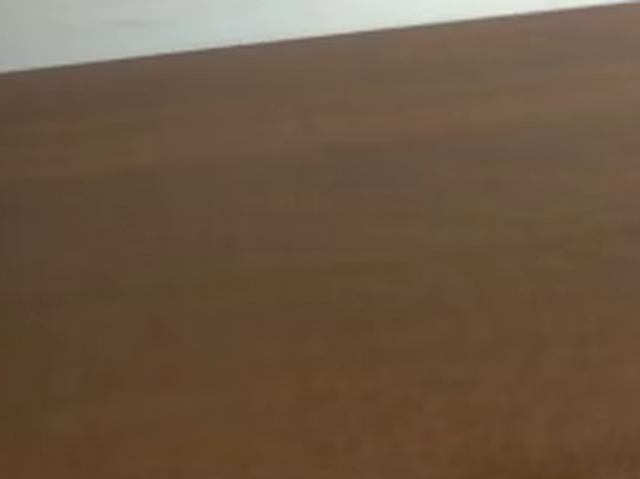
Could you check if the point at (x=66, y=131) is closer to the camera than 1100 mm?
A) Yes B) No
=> A) Yes
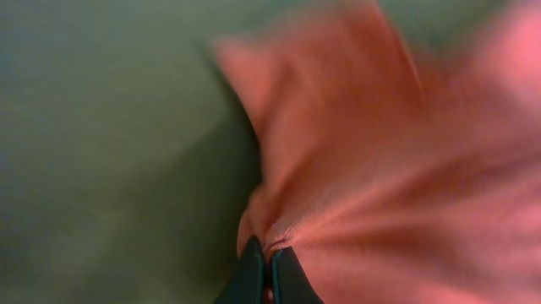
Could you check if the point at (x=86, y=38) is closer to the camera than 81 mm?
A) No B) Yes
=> A) No
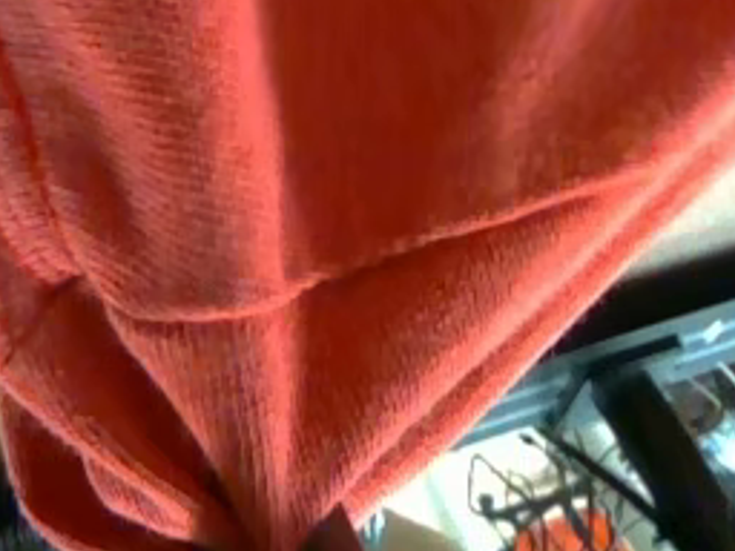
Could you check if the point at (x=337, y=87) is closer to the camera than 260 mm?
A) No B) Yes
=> B) Yes
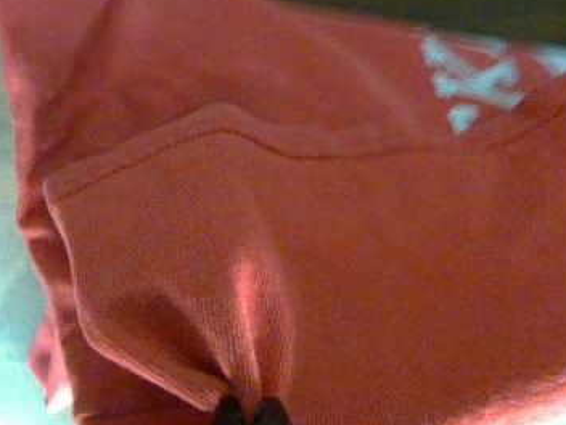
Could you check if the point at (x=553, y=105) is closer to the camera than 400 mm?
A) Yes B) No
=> A) Yes
